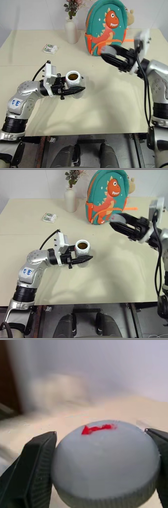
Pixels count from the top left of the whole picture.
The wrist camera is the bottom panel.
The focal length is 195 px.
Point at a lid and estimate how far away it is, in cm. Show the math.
Location: (104, 472)
Endpoints: (52, 468), (159, 468)
Size in pixels = 159 - 52 = 107 px
Real size ~ 4.3 cm
Depth = focal length * real size / size in pixels = 195 * 4.3 / 107 = 7.8 cm
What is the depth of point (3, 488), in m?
0.061
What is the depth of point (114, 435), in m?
0.087
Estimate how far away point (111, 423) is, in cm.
9.6
